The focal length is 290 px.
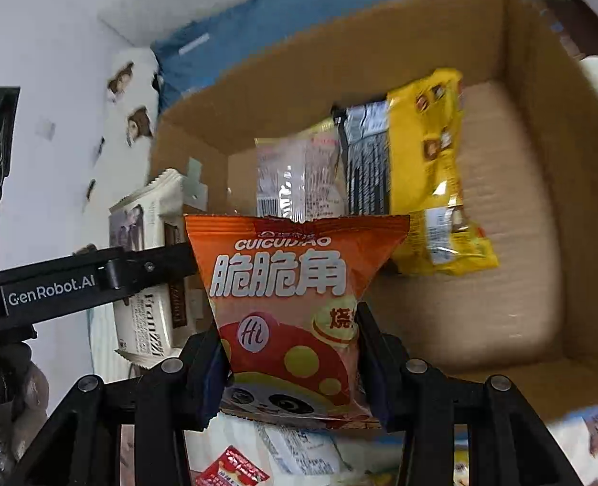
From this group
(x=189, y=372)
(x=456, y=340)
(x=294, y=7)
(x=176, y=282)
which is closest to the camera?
(x=189, y=372)

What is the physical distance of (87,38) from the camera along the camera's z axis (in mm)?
905

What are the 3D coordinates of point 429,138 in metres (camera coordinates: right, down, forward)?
(0.098, -0.077, 0.196)

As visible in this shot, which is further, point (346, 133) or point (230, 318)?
point (346, 133)

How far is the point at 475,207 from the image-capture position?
0.656 ft

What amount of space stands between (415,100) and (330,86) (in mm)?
73

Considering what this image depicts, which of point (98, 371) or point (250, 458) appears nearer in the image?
point (250, 458)

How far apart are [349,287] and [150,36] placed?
5.695ft

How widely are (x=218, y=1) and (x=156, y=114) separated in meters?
0.668

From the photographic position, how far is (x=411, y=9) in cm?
14.2

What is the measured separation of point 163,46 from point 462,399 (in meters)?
1.674

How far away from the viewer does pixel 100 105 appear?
3.349 feet

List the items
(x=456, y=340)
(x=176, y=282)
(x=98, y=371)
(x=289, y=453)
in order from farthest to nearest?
(x=98, y=371) → (x=289, y=453) → (x=456, y=340) → (x=176, y=282)

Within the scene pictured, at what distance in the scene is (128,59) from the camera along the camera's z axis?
100.3 cm

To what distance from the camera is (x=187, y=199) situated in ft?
0.921

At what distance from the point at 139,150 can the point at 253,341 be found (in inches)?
43.69

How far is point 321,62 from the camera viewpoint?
198 millimetres

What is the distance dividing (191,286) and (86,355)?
0.969 meters

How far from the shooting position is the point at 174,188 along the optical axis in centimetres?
16.3

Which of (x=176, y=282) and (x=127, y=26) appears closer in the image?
(x=176, y=282)

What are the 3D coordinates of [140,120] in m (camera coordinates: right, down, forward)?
(-0.625, -0.479, 0.964)

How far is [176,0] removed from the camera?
0.969 m

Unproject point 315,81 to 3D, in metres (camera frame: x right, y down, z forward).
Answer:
(0.015, -0.134, 0.218)
